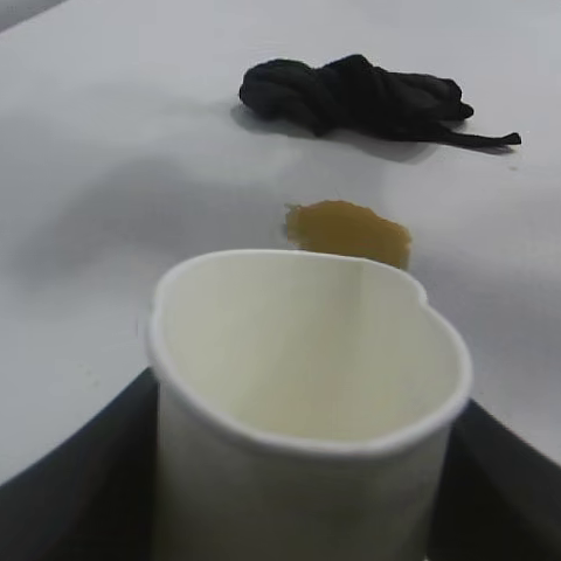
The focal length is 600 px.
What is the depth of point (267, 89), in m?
0.30
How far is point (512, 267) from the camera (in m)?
0.25
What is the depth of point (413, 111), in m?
0.29
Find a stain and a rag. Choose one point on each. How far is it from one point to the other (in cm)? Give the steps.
Stain: pixel (348, 229), depth ≈ 25.1 cm
Rag: pixel (358, 95), depth ≈ 29.4 cm
Offset across the image ≈ 6.8 cm
Depth offset = 29.4 - 25.1 = 4.3 cm
Total distance = sqrt(offset across the image^2 + depth offset^2) = sqrt(6.8^2 + 4.3^2) = 8.0 cm
